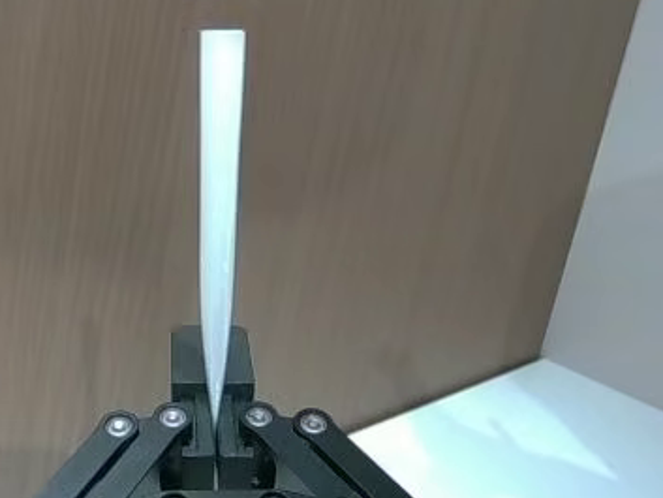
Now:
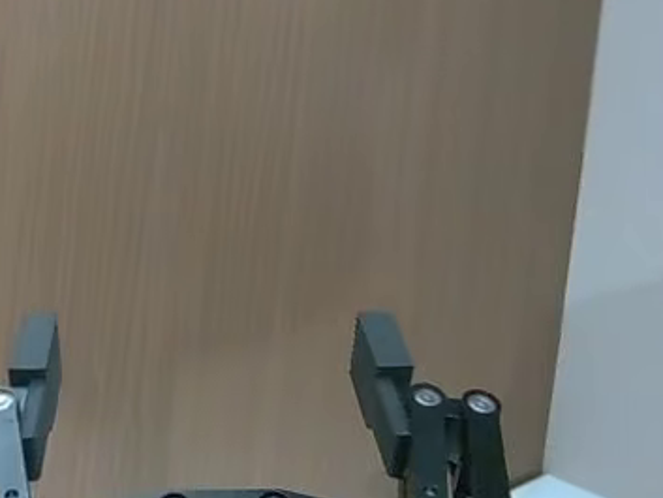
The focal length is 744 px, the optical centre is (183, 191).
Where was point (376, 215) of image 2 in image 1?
[423, 71]
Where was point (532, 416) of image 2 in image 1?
[539, 299]
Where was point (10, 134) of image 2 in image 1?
out of view
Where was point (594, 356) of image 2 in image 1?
[610, 243]
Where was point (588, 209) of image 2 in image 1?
[626, 91]
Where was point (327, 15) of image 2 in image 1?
out of view
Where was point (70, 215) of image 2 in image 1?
[102, 31]
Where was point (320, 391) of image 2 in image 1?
[346, 257]
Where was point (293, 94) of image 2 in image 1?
out of view
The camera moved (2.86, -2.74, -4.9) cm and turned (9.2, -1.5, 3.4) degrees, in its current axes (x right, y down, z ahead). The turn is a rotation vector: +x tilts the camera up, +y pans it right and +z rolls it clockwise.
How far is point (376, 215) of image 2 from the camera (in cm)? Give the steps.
In image 1: (423, 71)
Lens distortion: small
Without the rotation = (423, 71) rotated by (-9.2, 1.5, -3.4) degrees = (437, 176)
Parallax in x = 437 - 376 = 61 px
Pixels from centre = 437 - 183 = 254 px
Depth = (focal length * move right - pixels from centre * move ahead) / parallax = (744 * 2.86 - 254 * (-4.9)) / 61 = (2127.84 - (-1244.6)) / 61 = 3372.44 / 61 = 55.3 cm
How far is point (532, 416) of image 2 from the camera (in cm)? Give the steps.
In image 1: (539, 299)
Lens distortion: small
Without the rotation = (539, 299) rotated by (-9.2, 1.5, -3.4) degrees = (586, 404)
Parallax in x = 586 - 532 = 54 px
Pixels from centre = 586 - 183 = 403 px
Depth = (focal length * move right - pixels from centre * move ahead) / parallax = (744 * 2.86 - 403 * (-4.9)) / 54 = (2127.84 - (-1974.7)) / 54 = 4102.54 / 54 = 76.0 cm
